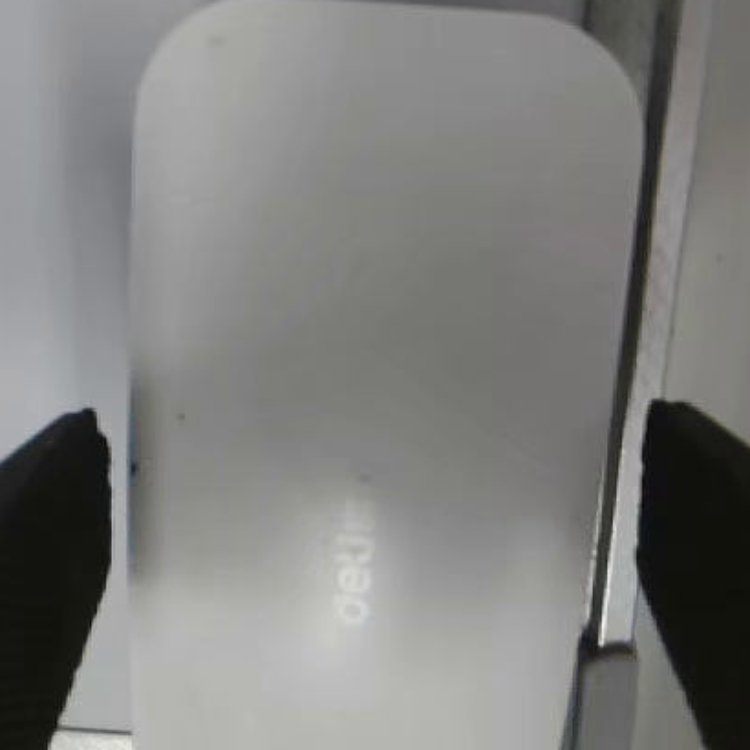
left/right + up/down from the gripper axis to the eraser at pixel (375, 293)
[millimeters]
Answer:
Correction is 1 mm right and 24 mm up.
